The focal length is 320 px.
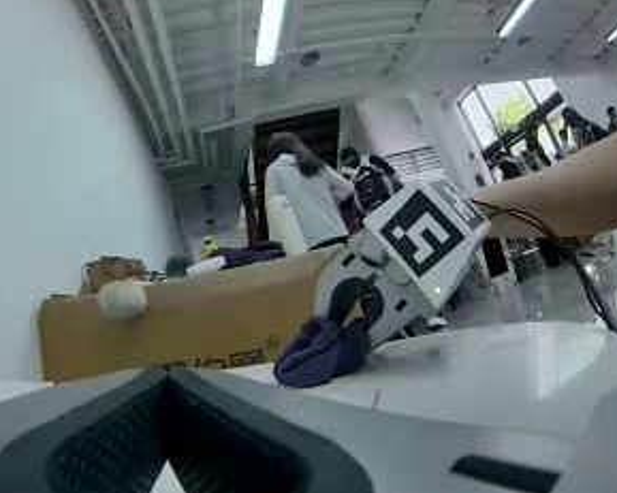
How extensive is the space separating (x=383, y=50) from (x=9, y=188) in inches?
133.11

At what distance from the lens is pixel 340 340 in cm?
31.4

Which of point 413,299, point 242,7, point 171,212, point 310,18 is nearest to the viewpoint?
point 413,299

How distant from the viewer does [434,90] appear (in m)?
3.516

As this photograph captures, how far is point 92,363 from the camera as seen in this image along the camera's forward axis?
2.068 ft

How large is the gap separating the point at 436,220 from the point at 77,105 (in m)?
1.484

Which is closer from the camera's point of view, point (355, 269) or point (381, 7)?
point (355, 269)

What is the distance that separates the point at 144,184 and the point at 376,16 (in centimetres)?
246.3

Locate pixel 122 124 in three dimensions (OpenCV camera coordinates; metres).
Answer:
(-1.223, -0.855, 1.860)

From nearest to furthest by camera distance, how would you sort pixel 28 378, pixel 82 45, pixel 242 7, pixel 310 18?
pixel 28 378 → pixel 82 45 → pixel 242 7 → pixel 310 18

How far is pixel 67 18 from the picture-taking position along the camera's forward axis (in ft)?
3.340

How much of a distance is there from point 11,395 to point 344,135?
3839 millimetres

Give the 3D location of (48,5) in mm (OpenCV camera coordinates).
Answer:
(-978, -1036, 814)

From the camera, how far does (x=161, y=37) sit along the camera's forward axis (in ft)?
5.485

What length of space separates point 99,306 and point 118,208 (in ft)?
3.602

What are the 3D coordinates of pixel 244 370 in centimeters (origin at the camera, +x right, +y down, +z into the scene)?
(-7.3, 16.0, 40.5)

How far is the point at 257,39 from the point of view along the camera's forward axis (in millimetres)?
2132

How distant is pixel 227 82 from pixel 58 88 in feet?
6.444

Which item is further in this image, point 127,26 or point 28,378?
point 127,26

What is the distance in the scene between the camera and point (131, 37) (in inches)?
64.93

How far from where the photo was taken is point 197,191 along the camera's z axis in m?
3.291

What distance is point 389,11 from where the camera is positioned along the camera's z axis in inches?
101.16

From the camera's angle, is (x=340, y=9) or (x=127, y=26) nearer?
(x=127, y=26)
